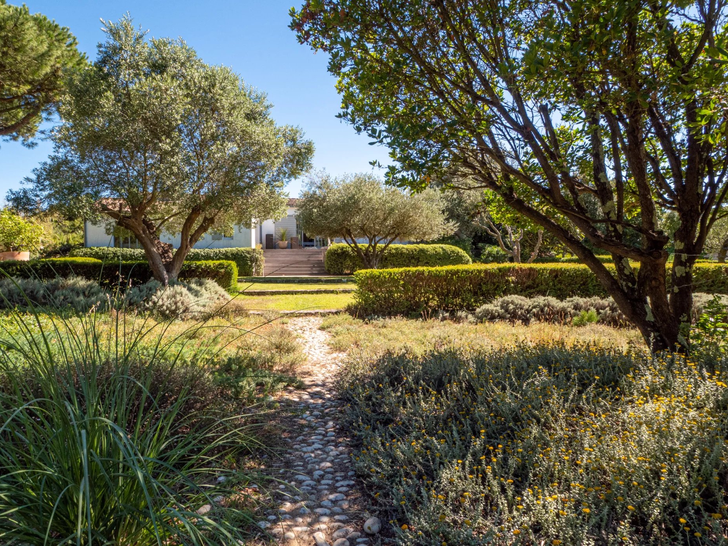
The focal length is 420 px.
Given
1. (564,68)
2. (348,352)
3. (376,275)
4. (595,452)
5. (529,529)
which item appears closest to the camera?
(529,529)

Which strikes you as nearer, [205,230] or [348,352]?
[348,352]

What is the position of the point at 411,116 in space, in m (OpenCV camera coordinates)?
(0.47, -1.56, 4.16)

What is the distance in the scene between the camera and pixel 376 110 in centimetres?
479

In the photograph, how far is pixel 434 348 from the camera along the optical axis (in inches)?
215

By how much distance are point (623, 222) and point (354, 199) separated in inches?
608

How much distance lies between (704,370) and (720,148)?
2.62m

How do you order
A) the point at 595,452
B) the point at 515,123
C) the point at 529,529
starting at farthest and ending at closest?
the point at 515,123
the point at 595,452
the point at 529,529

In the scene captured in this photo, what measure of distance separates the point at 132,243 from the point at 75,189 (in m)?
15.2

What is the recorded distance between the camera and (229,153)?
31.2 feet

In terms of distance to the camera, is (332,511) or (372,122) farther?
(372,122)

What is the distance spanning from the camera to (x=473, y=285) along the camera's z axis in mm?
10215

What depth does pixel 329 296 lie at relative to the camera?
43.7ft

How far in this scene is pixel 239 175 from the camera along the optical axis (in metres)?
9.64

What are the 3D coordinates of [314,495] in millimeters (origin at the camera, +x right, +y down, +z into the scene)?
(-323, 1457, 2728)

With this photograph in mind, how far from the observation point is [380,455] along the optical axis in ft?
9.81

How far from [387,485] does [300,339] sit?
4.96 metres

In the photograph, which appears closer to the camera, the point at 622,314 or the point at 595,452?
the point at 595,452

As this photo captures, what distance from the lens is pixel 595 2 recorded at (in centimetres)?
300

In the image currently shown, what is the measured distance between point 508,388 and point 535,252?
55.3ft

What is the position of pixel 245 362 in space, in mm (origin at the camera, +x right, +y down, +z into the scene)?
(-1413, 1064, 4962)

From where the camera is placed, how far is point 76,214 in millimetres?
9032

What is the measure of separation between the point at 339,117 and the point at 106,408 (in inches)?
150
